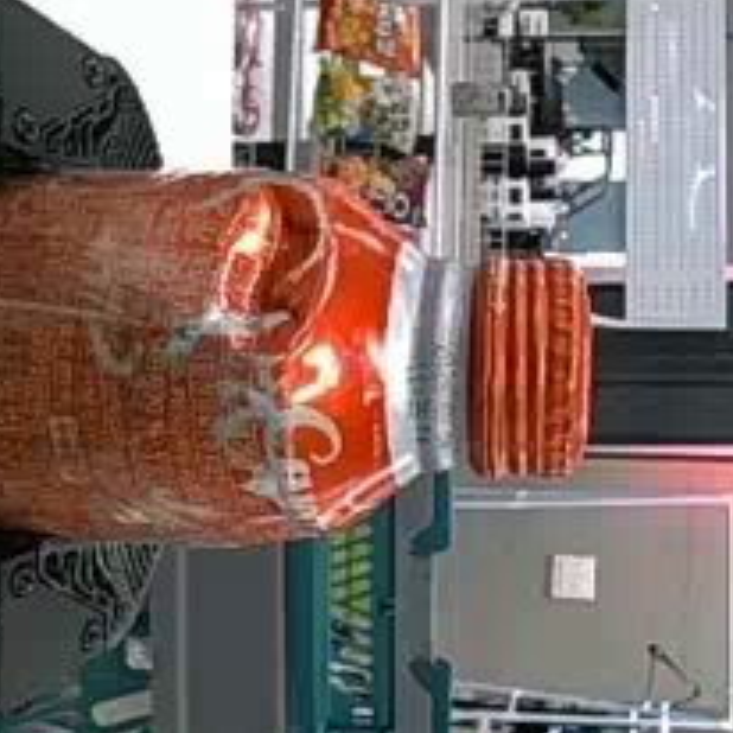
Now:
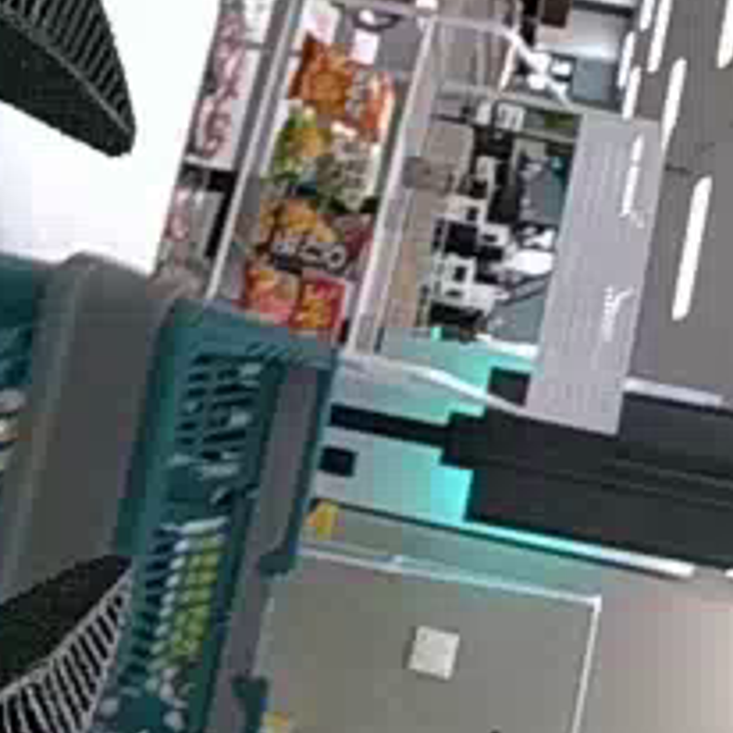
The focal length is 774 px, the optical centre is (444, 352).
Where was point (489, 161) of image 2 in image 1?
[522, 74]
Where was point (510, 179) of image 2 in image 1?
[547, 88]
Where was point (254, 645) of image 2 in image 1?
[427, 630]
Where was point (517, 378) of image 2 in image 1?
[611, 290]
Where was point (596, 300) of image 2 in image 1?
[678, 192]
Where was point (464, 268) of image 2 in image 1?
[518, 189]
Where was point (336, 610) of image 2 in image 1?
[469, 554]
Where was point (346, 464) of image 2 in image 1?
hidden
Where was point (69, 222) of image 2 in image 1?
hidden
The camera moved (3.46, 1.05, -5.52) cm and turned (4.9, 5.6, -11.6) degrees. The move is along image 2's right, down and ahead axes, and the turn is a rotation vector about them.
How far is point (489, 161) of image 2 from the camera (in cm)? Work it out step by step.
In image 1: (522, 74)
Lens distortion: small
With the camera's turn undone = (522, 74) rotated by (-4.9, -5.6, 11.6) degrees = (491, 161)
Parallax in x = 491 − 489 = 2 px, too small to triangulate
Depth ≈ 850.3 cm
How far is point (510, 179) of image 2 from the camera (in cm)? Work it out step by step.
In image 1: (547, 88)
Lens distortion: small
With the camera's turn undone = (547, 88) rotated by (-4.9, -5.6, 11.6) degrees = (512, 180)
Parallax in x = 512 − 510 = 2 px, too small to triangulate
Depth ≈ 846.3 cm
